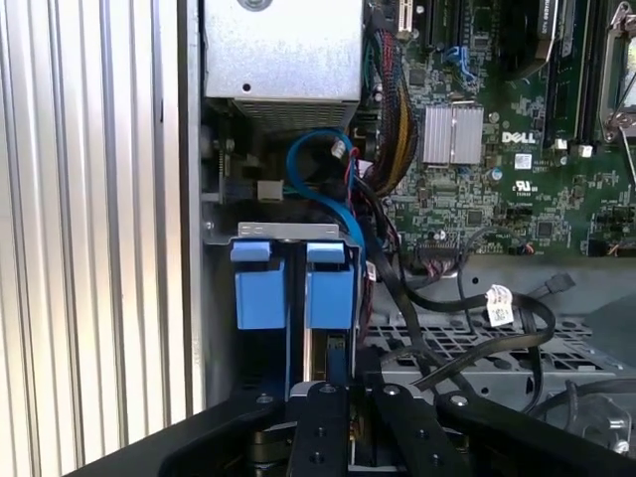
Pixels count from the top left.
Estimate depth: the white tag located at 500,297. Give it in inches. A rough figure will do. -> 13 inches
